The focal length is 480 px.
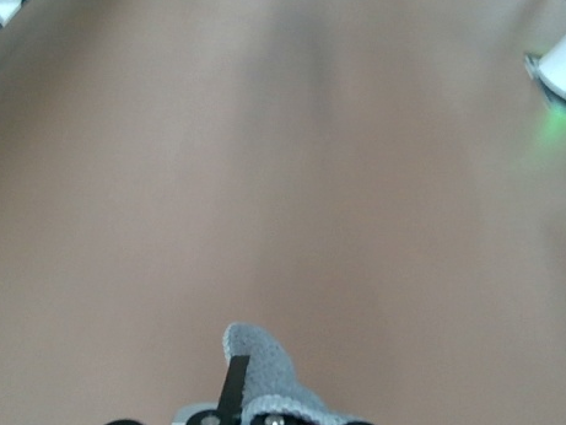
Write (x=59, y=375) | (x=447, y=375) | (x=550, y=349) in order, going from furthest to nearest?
1. (x=550, y=349)
2. (x=447, y=375)
3. (x=59, y=375)

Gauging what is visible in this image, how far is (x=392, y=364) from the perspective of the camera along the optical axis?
47.6 cm

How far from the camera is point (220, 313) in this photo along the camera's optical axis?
1.534 feet

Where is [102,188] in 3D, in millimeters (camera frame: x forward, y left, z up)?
(529, 201, 27)

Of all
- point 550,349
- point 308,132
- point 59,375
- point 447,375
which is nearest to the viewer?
point 59,375

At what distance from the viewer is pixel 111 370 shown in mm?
411

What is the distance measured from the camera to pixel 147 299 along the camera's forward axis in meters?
0.459

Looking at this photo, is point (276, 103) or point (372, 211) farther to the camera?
point (276, 103)

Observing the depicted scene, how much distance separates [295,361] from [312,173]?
0.845 feet

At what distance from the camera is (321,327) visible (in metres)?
0.484

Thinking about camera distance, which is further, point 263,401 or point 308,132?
point 308,132

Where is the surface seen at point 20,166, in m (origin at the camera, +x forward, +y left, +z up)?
(0.521, 0.290, 0.051)

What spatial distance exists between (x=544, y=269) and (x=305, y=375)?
14.33 inches

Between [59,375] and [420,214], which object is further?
[420,214]

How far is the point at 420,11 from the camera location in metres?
1.029

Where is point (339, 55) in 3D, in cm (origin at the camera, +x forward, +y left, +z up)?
(83.0, -9.9, 27.5)

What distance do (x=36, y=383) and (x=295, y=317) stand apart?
0.237 meters

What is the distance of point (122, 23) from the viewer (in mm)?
739

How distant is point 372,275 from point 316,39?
1.603ft

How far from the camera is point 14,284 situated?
43.7 cm

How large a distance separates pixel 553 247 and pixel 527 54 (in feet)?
1.845

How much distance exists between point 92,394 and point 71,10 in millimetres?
597

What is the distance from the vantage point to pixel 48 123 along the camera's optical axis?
57.0 cm
